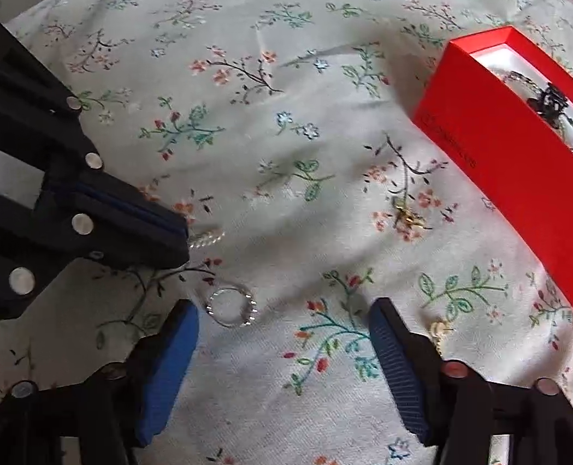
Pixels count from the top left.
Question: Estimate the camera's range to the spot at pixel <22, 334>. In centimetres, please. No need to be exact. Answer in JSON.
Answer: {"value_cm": 11}

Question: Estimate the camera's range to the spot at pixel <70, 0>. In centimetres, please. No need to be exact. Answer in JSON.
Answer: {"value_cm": 25}

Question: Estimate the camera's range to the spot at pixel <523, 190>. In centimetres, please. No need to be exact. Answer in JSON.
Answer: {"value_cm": 13}

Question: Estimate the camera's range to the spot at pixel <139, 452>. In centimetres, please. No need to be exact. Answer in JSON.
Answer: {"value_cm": 9}

